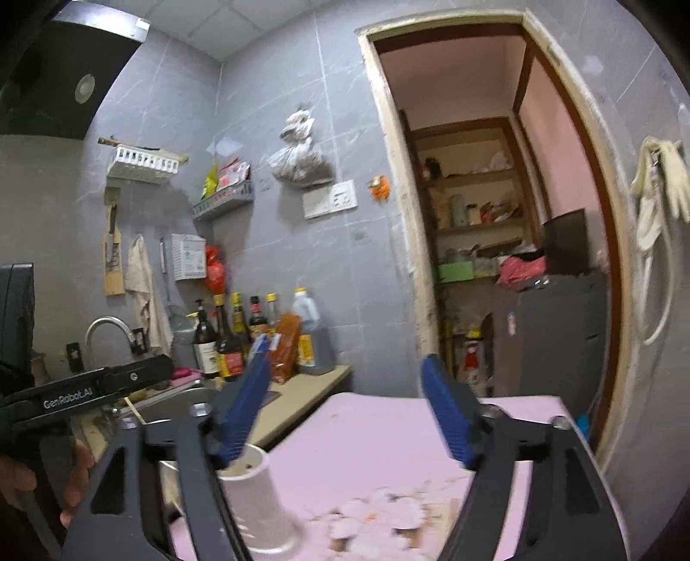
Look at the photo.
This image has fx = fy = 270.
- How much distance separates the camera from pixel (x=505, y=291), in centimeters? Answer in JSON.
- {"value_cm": 104.9}
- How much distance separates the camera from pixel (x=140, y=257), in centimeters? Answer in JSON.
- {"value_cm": 65.8}
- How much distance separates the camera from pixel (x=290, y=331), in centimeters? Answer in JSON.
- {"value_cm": 73.6}
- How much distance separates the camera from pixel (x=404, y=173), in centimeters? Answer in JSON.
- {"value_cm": 69.9}
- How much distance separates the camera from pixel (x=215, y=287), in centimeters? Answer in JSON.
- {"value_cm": 91.0}
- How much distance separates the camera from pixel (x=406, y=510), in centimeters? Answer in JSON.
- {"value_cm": 21.3}
